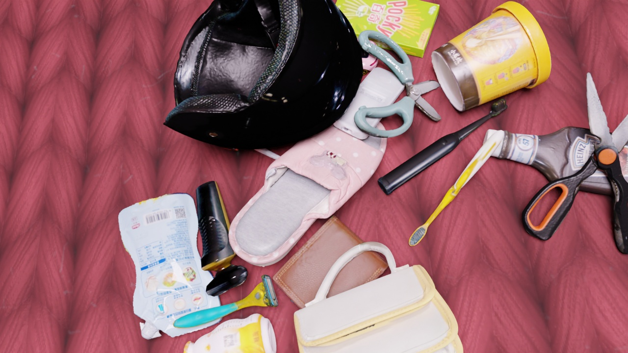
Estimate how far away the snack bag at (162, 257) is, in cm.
61.3
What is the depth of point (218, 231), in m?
0.583
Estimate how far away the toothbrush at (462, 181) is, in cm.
58.5
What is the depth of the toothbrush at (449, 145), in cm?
62.2
